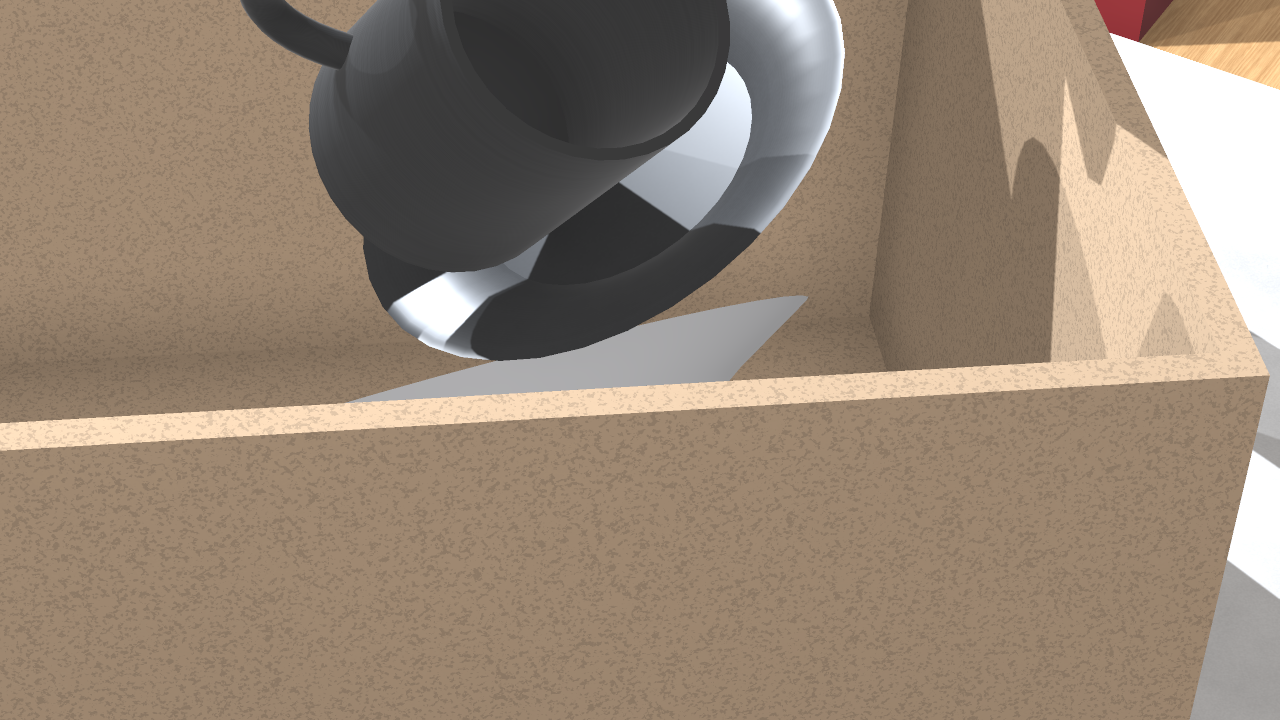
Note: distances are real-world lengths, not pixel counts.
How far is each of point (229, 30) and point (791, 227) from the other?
19.9cm

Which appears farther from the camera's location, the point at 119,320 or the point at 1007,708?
the point at 119,320

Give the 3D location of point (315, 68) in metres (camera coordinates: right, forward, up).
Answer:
(-0.099, 0.945, 0.089)

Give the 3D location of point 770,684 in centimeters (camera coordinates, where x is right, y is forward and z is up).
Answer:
(3.0, 72.4, -7.6)

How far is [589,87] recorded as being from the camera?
2.716ft

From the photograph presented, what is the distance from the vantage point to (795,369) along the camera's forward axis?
1018 mm

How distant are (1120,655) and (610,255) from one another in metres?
0.178

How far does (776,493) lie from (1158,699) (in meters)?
0.125

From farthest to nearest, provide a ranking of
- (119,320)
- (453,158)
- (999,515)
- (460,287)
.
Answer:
(119,320) > (460,287) > (453,158) > (999,515)

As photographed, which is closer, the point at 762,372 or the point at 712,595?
the point at 712,595

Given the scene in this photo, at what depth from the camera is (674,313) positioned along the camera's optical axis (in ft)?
3.373

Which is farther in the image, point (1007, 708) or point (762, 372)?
point (762, 372)

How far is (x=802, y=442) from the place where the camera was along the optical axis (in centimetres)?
67.6

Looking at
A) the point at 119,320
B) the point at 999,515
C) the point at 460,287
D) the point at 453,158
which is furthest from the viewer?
the point at 119,320

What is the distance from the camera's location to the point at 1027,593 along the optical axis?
717mm

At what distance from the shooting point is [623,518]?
26.88 inches

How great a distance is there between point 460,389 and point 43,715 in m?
0.159

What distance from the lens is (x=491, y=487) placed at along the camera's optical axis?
0.671m

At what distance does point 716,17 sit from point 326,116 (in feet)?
0.366

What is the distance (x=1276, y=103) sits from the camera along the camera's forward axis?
45.51 inches

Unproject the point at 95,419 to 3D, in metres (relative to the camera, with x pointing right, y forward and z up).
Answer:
(-0.115, 0.653, -0.013)

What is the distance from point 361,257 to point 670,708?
309 millimetres

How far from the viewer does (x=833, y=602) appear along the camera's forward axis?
709 mm
